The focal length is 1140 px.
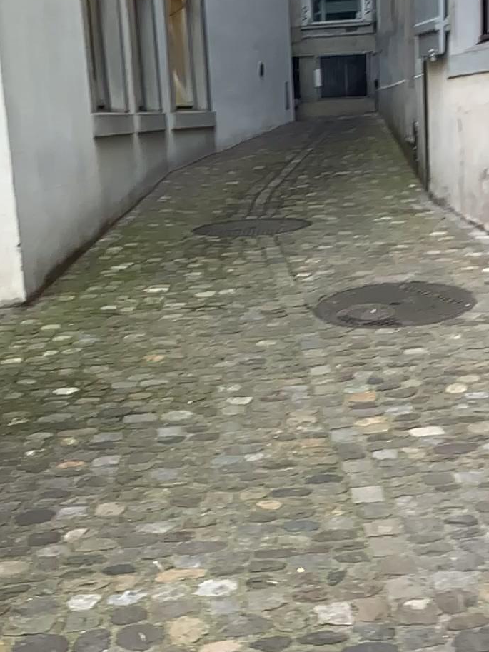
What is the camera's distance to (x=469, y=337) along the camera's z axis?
4.46m

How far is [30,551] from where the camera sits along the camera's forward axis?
303 cm

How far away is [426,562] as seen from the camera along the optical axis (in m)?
2.78

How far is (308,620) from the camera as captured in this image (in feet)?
8.44

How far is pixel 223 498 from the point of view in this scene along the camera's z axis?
10.7 ft

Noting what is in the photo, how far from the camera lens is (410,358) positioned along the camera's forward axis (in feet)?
14.0

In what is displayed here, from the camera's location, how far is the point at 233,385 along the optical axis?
417 cm

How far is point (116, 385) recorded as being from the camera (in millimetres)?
4275
